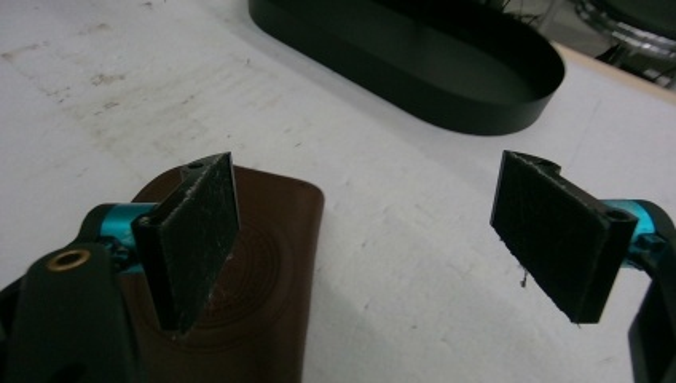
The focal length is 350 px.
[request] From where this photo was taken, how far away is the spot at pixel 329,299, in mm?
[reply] That's 164 mm.
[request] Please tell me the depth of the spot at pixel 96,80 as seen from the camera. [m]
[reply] Approximately 0.241 m.
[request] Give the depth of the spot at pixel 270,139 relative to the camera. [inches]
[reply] 8.8 in, roughly.
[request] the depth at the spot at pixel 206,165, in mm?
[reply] I'd say 96 mm.
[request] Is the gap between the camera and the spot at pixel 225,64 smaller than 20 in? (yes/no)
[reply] yes
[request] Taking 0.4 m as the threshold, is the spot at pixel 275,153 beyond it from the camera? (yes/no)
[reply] no
